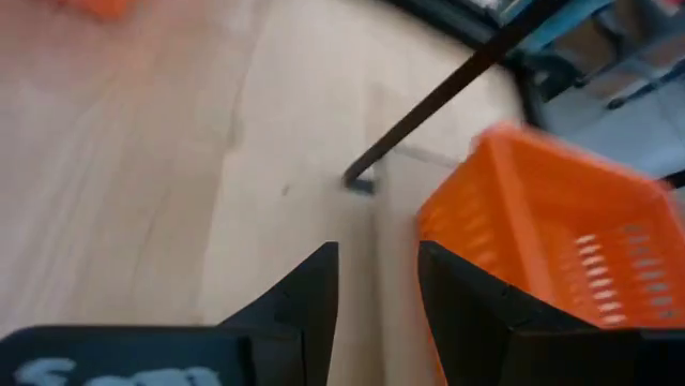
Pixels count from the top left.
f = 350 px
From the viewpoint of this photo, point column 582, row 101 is 2802 millimeters away.
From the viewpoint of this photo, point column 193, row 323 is 153 millimeters away.
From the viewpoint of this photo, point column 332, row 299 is 84 millimeters away.
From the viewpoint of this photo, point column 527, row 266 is 117 millimeters away.
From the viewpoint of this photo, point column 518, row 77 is 417 millimeters away.
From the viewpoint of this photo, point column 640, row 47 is 2506 millimeters away.
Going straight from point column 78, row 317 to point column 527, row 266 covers 166 millimeters.
